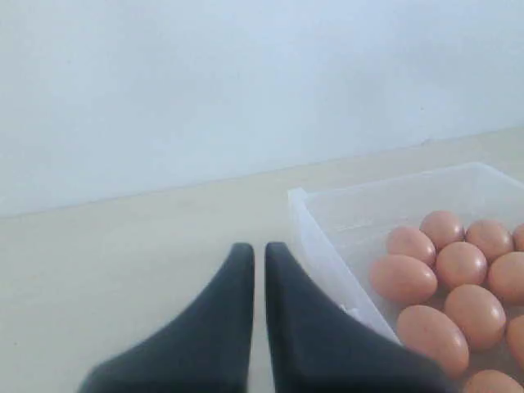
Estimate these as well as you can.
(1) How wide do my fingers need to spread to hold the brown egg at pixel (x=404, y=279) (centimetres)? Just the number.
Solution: 5.5
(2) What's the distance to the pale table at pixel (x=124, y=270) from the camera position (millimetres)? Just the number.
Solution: 449
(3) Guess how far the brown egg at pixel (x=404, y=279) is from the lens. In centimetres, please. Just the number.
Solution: 33.4
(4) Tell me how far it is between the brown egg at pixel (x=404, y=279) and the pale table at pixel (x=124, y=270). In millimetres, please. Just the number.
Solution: 294
